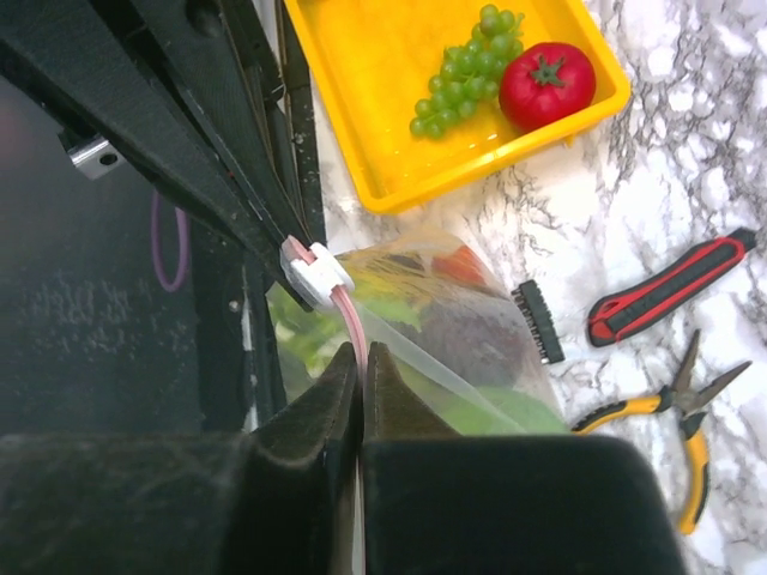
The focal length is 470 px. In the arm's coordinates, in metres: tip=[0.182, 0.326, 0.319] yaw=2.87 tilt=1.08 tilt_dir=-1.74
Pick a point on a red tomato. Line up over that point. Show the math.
Red tomato: at (549, 83)
Where the gripper would land: (444, 372)
Gap right in the image ≈ 0.104 m
Gap up in the image ≈ 0.239 m
Image right, in the arm's axes = (cos(yaw), sin(yaw)) = (cos(2.87), sin(2.87)) = (-0.963, 0.268)
Image up, in the arm's axes = (-sin(yaw), cos(yaw)) = (-0.268, -0.963)
Move = gap right * image right + gap up * image up = 0.104 * (-0.963, 0.268) + 0.239 * (-0.268, -0.963) = (-0.164, -0.202) m
New position = tip + move = (0.182, 0.326) + (-0.164, -0.202) = (0.018, 0.124) m
Length of the move = sqrt((-0.164)^2 + (-0.202)^2) = 0.260 m
Already lined up (within 0.02 m)? 0.260 >= 0.02, so no
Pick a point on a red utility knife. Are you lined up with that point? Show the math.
Red utility knife: at (621, 314)
Where the gripper would land: (444, 372)
Gap right in the image ≈ 0.155 m
Gap up in the image ≈ 0.045 m
Image right, in the arm's axes = (cos(yaw), sin(yaw)) = (cos(2.87), sin(2.87)) = (-0.963, 0.268)
Image up, in the arm's axes = (-sin(yaw), cos(yaw)) = (-0.268, -0.963)
Move = gap right * image right + gap up * image up = 0.155 * (-0.963, 0.268) + 0.045 * (-0.268, -0.963) = (-0.161, -0.002) m
New position = tip + move = (0.182, 0.326) + (-0.161, -0.002) = (0.021, 0.324) m
Length of the move = sqrt((-0.161)^2 + (-0.002)^2) = 0.161 m
Lined up (within 0.02 m)? 0.161 >= 0.02, so no
